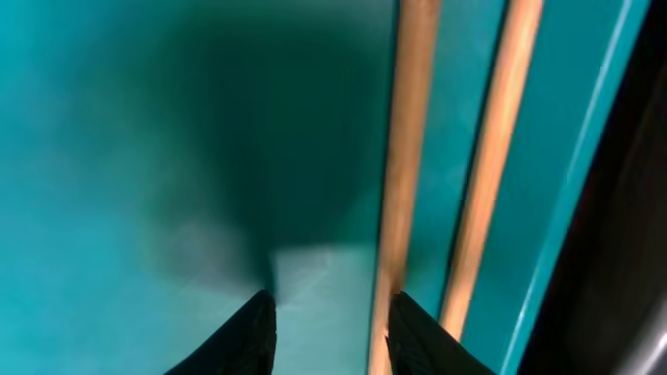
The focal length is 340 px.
Prompt: Is the surface at (x=101, y=242) less than 4 cm away from where the picture was taken? Answer yes or no.
Response: No.

Prompt: Which is farther out, the surface at (x=365, y=358) or the surface at (x=541, y=44)? Reply in plain English.
Response: In this photo, of the surface at (x=365, y=358) and the surface at (x=541, y=44), the more distant one is the surface at (x=365, y=358).

Prompt: how far away is the surface at (x=280, y=342) from the surface at (x=101, y=242)
I need it in cm. Reply in plain English.
Response: Straight-line distance, the surface at (x=101, y=242) to the surface at (x=280, y=342): 6.0 cm.

Prompt: Tell me if the surface at (x=649, y=82) is beyond 16 cm from the camera. Answer yes or no.
Response: No.

Prompt: How far would I have to move to get from the surface at (x=365, y=358) to the surface at (x=649, y=82) in a straight line? I need it in cm. Reply in plain English.
Response: The actual distance between the surface at (x=365, y=358) and the surface at (x=649, y=82) is close to 10.6 cm.

Prompt: camera to the surface at (x=280, y=342) distance pls
I need it in cm. Reply in plain English.
Response: By my estimate, the surface at (x=280, y=342) is 10.6 cm from the camera.

Prompt: How far does the camera sit from the surface at (x=387, y=324)? I need it in cm. Reply in plain English.
Response: The surface at (x=387, y=324) sits 10.2 cm from the camera.

Prompt: Can you estimate how far the surface at (x=387, y=324) is from the surface at (x=126, y=213)? I need it in cm. Reply in plain English.
Response: The direct distance between the surface at (x=126, y=213) and the surface at (x=387, y=324) works out to 8.0 cm.

